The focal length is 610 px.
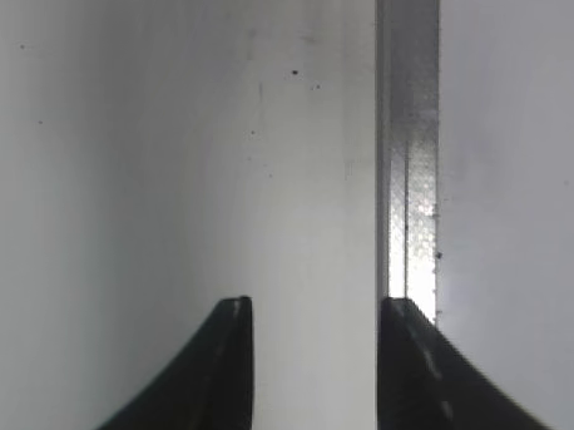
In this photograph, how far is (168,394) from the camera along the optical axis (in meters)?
0.085

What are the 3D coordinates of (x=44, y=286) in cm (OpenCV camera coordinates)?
(-8.7, 2.5, 22.4)

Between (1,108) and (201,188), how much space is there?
74 millimetres

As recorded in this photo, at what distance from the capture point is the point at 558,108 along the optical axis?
202 millimetres

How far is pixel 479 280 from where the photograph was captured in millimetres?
214

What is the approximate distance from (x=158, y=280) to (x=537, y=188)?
0.441 feet

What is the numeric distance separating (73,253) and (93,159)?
0.035 meters

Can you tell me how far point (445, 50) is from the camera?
20.0 centimetres

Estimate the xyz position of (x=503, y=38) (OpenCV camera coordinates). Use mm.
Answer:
(71, -58, 198)

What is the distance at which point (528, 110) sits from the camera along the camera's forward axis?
0.664 feet

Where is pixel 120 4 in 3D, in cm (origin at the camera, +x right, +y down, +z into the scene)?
(-5.6, -7.1, 20.5)

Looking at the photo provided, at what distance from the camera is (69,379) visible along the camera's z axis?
23.0cm

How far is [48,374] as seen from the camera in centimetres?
23.0

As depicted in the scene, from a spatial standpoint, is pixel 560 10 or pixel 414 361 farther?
pixel 560 10

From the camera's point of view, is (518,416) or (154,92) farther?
(154,92)

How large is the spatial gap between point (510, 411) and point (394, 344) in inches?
0.91

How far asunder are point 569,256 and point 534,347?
3.4 centimetres

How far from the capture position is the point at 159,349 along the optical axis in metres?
0.227

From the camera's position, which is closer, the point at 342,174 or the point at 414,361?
the point at 414,361

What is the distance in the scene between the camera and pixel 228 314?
0.108m
